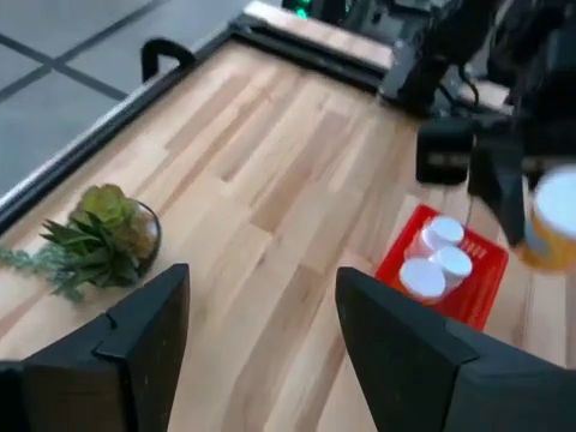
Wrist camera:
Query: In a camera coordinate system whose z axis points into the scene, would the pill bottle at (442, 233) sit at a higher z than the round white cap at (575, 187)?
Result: yes
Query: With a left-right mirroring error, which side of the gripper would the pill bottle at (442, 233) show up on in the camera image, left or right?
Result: left
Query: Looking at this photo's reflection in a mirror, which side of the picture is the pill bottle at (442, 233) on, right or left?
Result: left
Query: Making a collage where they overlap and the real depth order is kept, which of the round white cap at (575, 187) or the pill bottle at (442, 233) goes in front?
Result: the round white cap
